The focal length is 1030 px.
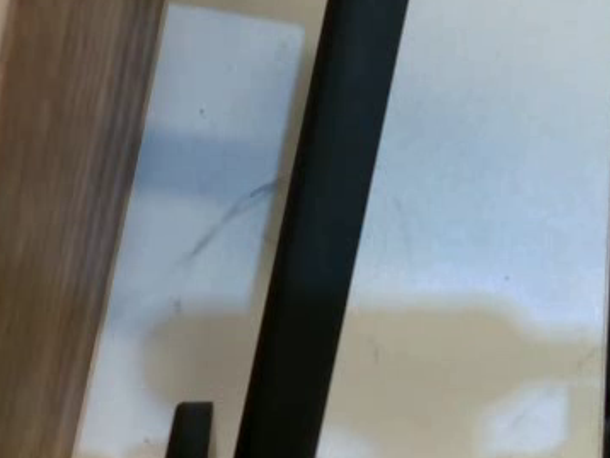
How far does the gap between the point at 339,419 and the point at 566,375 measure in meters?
0.06

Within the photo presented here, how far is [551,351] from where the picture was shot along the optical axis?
10.14 inches

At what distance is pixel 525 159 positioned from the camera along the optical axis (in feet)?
0.86

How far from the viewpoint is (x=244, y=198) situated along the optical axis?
262 millimetres

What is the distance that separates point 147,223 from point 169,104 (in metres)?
0.03

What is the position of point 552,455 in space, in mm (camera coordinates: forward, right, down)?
(256, 60, 56)

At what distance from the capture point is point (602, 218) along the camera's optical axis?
0.852ft

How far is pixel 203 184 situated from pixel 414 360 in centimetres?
6.9

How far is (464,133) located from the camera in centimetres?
26.2

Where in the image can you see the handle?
(328, 217)

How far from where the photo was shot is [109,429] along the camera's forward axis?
0.26m

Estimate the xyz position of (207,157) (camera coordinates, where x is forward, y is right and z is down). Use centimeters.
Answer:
(26.2, -2.5, -1.8)

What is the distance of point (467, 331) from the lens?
0.26 meters

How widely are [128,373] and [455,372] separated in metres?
0.08

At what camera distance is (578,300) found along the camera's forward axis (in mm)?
258
